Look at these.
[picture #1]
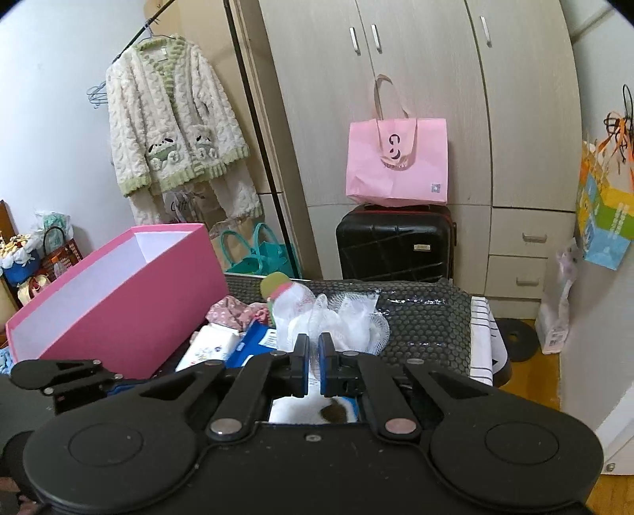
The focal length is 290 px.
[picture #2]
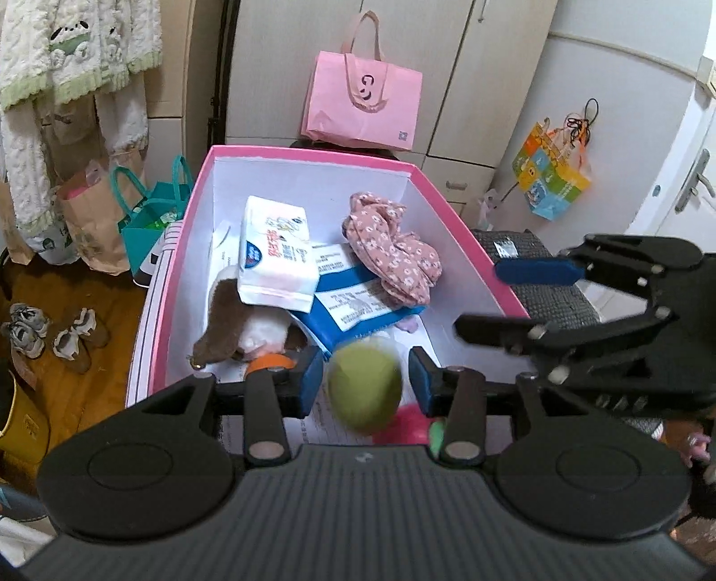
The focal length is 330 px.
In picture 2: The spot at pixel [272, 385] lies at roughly 91mm from the camera.
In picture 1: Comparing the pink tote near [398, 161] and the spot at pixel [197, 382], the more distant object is the pink tote near [398, 161].
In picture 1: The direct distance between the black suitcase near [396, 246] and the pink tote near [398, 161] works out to 255mm.
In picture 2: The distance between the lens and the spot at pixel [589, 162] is 808mm.
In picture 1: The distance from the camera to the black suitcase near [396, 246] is 835mm.
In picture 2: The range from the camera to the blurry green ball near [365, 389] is 132mm.
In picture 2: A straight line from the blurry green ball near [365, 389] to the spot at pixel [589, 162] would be 1048mm long.
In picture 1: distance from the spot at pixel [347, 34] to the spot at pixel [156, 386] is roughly 1056mm
